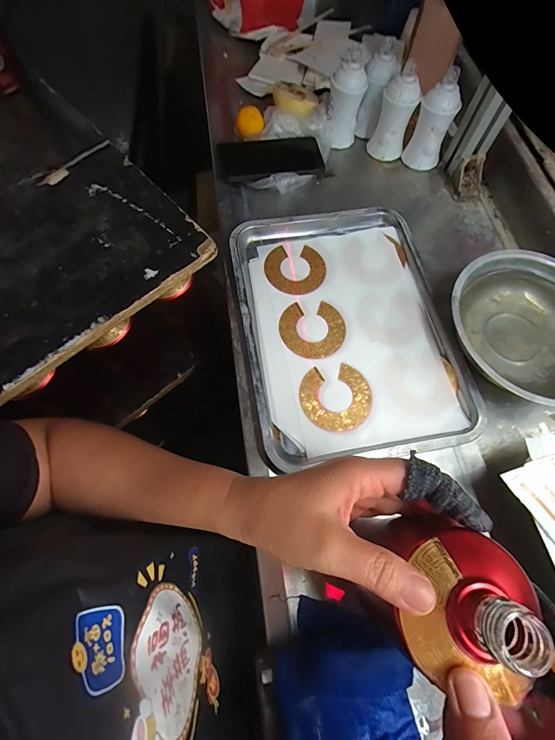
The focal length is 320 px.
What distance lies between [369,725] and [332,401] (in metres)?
0.277

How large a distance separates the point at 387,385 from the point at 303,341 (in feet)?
0.383

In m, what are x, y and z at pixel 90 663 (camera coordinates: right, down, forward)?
(-0.093, 0.147, 0.162)

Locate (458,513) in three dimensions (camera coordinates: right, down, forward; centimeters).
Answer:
(10.6, 8.4, 19.0)

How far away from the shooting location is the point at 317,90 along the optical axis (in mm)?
581

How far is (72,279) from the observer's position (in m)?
0.348

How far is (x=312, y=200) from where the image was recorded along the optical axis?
52.5cm

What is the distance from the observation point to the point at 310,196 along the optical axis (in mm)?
521

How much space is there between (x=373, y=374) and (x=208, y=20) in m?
0.829

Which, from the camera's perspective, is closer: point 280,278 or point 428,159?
point 280,278

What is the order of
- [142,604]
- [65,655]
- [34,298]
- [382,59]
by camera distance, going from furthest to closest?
[382,59] > [34,298] > [142,604] > [65,655]

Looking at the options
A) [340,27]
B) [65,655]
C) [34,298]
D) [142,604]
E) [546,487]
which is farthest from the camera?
[340,27]

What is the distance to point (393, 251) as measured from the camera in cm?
46.4

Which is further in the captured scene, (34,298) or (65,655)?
(34,298)

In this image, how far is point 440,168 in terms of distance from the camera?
21.24 inches

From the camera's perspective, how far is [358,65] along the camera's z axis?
18.48 inches

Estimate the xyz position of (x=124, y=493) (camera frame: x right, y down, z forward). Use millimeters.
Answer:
(-118, 96, 250)

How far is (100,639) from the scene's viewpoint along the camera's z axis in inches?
6.98

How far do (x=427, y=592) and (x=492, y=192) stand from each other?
2.157 feet

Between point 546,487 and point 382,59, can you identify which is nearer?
point 546,487

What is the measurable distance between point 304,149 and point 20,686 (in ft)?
2.209

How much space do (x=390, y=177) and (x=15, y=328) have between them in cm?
57.5

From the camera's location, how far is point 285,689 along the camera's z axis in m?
0.273
